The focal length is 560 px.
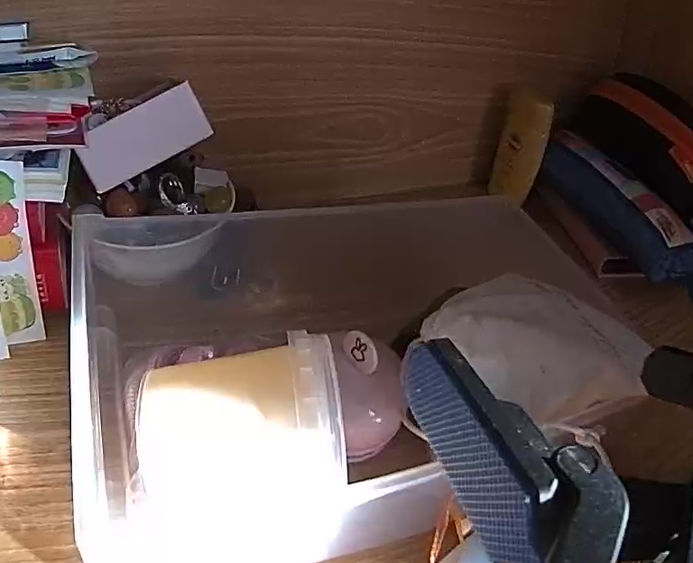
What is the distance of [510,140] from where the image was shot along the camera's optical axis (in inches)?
17.99

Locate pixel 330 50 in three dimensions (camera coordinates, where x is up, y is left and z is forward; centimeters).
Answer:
(16.0, 0.6, 36.7)

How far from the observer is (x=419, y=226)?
12.77 inches

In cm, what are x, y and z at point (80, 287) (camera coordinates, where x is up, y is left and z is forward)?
(-0.4, 10.5, 20.3)

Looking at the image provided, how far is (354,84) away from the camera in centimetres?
39.2

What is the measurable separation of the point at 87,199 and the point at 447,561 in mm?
259

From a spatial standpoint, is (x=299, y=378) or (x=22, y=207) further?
(x=22, y=207)

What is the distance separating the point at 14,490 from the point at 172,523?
11.1cm

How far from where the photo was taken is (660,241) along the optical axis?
0.376 m

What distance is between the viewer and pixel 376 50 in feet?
1.256

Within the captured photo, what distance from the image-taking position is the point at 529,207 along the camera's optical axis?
496 millimetres

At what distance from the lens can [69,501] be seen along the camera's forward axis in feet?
0.687

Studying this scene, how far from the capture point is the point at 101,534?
0.135 meters

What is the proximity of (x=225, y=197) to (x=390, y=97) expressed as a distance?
0.558ft

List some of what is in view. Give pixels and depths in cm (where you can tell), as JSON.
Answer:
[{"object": "white drawstring pouch", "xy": [531, 340], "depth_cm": 22.6}, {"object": "cream lidded cup", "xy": [233, 410], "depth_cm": 17.5}, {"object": "clear plastic bin", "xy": [98, 420]}]

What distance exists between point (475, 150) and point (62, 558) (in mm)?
445

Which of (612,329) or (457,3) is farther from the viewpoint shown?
(457,3)

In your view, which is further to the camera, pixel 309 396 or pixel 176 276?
pixel 176 276
